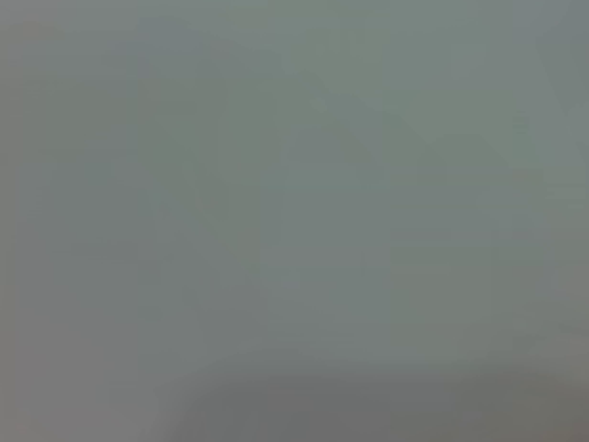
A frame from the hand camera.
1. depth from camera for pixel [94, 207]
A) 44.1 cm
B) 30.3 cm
B
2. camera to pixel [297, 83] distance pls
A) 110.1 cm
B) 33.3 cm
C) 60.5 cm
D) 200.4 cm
B
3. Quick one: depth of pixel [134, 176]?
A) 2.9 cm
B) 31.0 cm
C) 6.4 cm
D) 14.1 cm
B
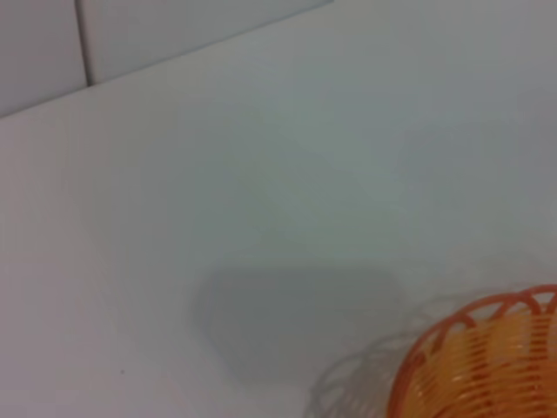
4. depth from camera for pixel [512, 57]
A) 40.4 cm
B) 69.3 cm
A
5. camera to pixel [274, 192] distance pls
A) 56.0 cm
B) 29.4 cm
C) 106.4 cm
B
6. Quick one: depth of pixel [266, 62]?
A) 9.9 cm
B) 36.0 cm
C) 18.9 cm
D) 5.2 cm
B
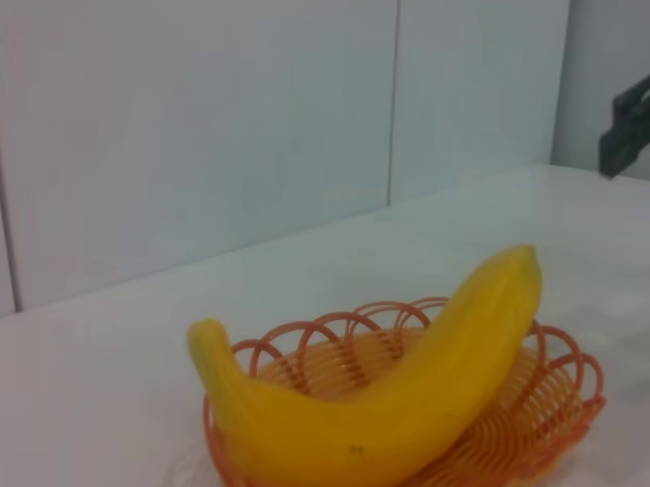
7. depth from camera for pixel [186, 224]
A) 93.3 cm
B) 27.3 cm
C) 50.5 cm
C
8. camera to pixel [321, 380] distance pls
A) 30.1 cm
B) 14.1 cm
A
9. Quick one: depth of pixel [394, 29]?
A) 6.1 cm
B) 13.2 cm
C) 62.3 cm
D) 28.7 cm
C
